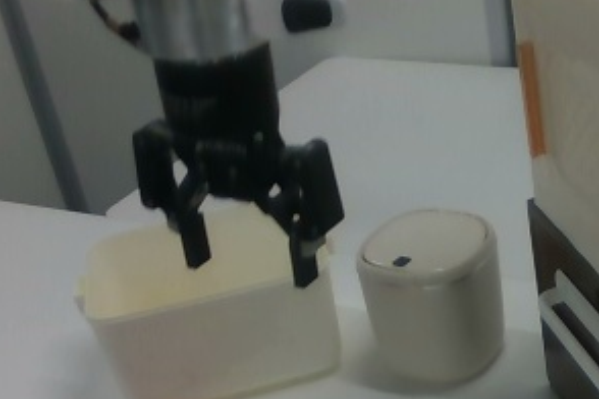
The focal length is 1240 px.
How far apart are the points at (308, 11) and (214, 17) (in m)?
0.061
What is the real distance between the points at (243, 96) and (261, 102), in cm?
1.6
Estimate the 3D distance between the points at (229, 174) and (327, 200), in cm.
6.6
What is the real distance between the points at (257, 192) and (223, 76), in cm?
8.3
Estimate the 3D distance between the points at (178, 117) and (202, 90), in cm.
2.8
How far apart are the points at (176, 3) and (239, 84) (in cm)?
6.4
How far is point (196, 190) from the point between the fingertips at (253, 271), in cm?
7.3
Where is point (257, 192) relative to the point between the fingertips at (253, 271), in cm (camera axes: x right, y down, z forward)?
1.4, -4.9, -6.2
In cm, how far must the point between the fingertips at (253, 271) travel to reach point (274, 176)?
8.1
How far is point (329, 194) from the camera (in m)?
0.824
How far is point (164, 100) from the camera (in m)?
0.793
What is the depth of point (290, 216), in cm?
82.4
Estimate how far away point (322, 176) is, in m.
0.814
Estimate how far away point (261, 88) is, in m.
0.792
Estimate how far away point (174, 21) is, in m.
0.744
